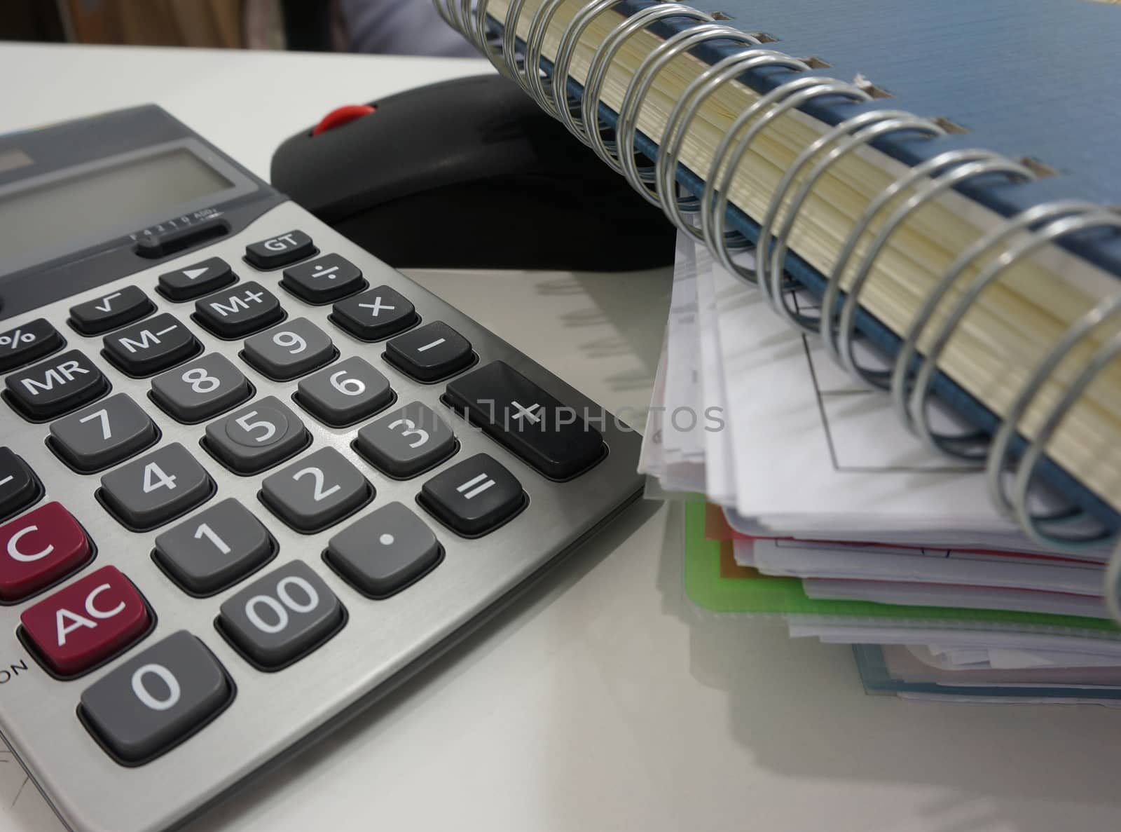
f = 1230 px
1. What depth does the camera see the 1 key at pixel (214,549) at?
About 6.3in.
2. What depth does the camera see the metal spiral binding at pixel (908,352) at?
About 5.3in.
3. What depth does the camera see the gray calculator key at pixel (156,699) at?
About 5.7in.
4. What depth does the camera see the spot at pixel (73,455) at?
About 6.8in.
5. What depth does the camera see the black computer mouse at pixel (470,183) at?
About 9.1in.
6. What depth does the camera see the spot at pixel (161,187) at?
About 9.3in.
